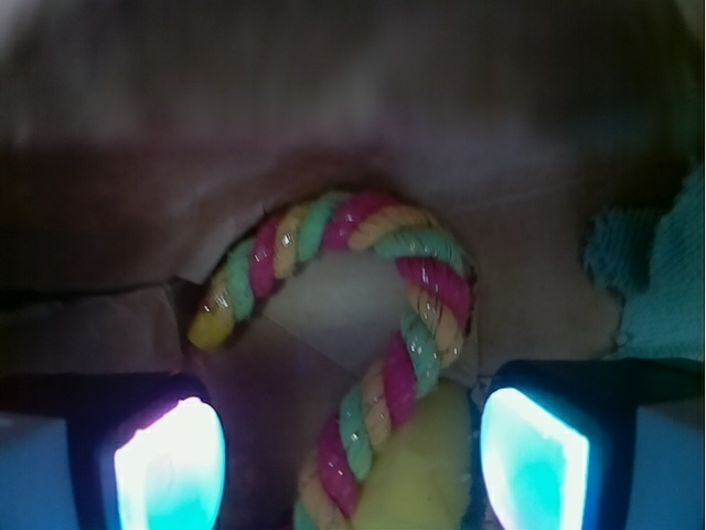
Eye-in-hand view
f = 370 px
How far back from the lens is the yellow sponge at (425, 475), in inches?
3.8 in.

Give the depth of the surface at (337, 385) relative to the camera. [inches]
5.3 in.

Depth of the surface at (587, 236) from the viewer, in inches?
4.4 in.

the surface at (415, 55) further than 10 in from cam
No.

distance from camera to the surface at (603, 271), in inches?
4.3 in.

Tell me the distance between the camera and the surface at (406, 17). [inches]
4.4 in.

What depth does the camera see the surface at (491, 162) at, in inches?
4.6 in.

